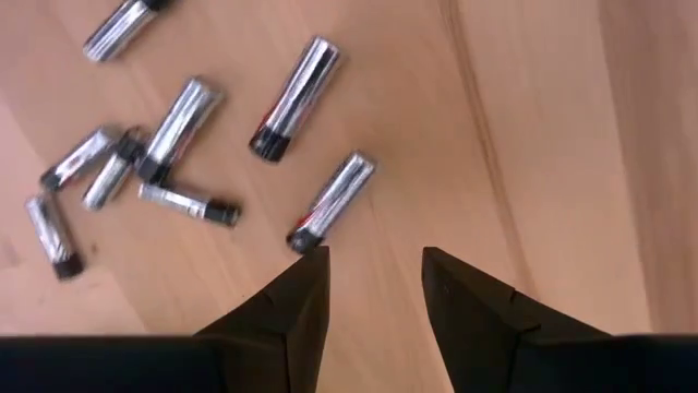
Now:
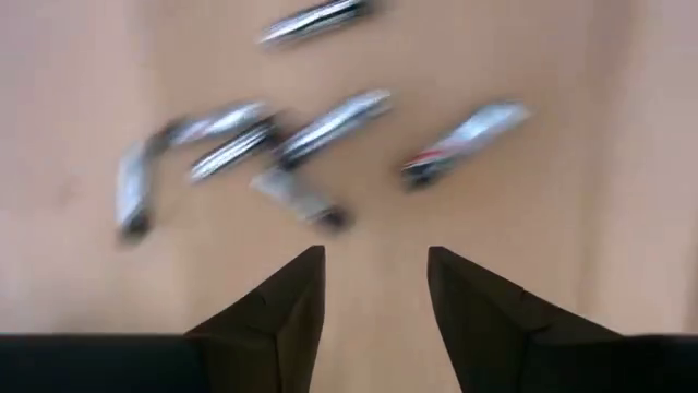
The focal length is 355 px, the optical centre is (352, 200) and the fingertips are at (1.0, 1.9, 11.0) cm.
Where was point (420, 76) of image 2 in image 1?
[241, 54]
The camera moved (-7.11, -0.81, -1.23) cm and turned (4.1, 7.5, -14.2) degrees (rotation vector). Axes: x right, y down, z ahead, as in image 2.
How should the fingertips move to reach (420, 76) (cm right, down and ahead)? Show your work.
Match in image 1: (241, 54)
Lens distortion: small
With the camera's turn undone = (241, 54) rotated by (-4.1, -7.5, 14.2) degrees = (230, 49)
Parallax in x = 230 - 420 = -190 px
Pixels from centre = 230 - 352 = -122 px
Depth = (focal length · move right - pixels from centre · move ahead) / parallax = (355 · (-7.11) - (-122) · (-1.23)) / (-190) = (-2524.05 - 150.06) / (-190) = -2674.11 / (-190) = 14.1 cm
Right of the camera = (x - centre x) · depth / focal length = (420 - 352) · 14.1 / 355 = 2.7 cm
Down from the camera = (y - centre y) · depth / focal length = (76 - 200) · 14.1 / 355 = -4.9 cm
Offset = (right, down, depth) - fingertips = (2.7, -4.9, 14.1) - (1.0, 1.9, 11.0) = (1.7, -6.8, 3.1) cm
Between the fingers? no
